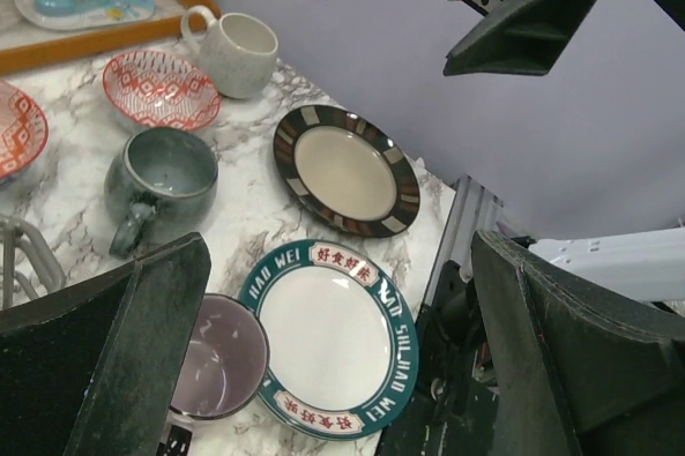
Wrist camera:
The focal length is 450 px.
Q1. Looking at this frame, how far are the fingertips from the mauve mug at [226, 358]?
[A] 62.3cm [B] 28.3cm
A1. [B]

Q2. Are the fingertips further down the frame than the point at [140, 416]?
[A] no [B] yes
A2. [A]

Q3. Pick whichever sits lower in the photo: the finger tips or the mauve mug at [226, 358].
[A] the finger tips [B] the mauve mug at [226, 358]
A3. [B]

